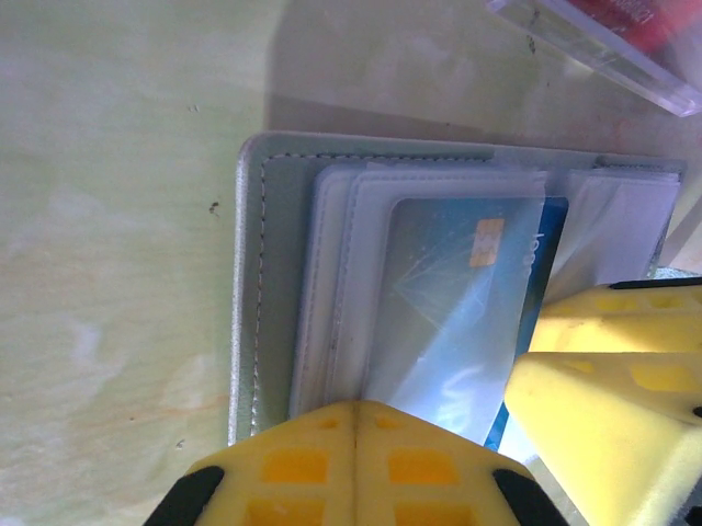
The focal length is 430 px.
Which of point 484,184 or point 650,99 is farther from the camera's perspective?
point 650,99

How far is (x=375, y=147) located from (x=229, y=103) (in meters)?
0.028

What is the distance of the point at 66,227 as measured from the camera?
0.060 meters

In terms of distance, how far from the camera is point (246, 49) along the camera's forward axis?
2.55 inches

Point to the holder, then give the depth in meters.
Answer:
(258,285), 0.076 meters

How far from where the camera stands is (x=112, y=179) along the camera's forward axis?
61 millimetres

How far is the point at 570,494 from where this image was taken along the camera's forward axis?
91 millimetres

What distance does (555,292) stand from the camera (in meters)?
0.127

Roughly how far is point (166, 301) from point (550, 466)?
0.289 ft

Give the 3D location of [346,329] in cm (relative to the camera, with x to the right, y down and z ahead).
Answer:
(-0.1, 1.3, 8.4)

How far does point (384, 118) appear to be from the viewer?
8.2 cm

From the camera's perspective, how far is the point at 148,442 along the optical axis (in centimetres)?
7.9

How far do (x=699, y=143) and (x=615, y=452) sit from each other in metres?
0.135

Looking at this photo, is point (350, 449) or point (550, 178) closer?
point (350, 449)

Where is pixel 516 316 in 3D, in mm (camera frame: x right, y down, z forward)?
(43, 14, 113)

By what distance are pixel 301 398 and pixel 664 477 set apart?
0.217 feet

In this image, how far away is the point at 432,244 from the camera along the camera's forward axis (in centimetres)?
8.8
